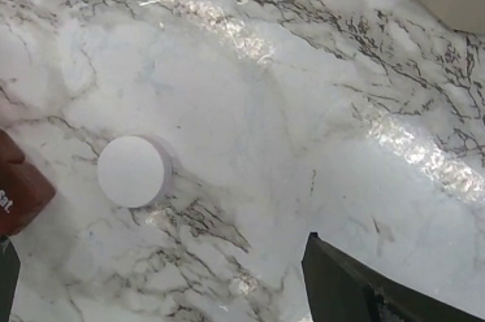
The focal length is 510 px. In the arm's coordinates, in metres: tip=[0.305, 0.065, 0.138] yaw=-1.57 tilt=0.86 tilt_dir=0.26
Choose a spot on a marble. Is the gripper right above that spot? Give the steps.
Marble: at (220, 16)
Where the gripper would land: (234, 213)
Gap right in the picture ≈ -0.005 m
Gap up in the picture ≈ 0.102 m
Picture right, in the arm's axes = (cos(yaw), sin(yaw)) = (cos(-1.57), sin(-1.57)) = (0.001, -1.000)
Picture up, in the arm's axes = (-sin(yaw), cos(yaw)) = (1.000, 0.001)
Move = gap right × picture right + gap up × picture up = -0.005 × (0.001, -1.000) + 0.102 × (1.000, 0.001) = (0.102, 0.005) m
Target = tip + move = (0.305, 0.065) + (0.102, 0.005) = (0.407, 0.070) m
Length of the move = √(0.102² + 0.005²) = 0.102 m
Lined up (within 0.02 m)? 0.102 ≥ 0.02, so no
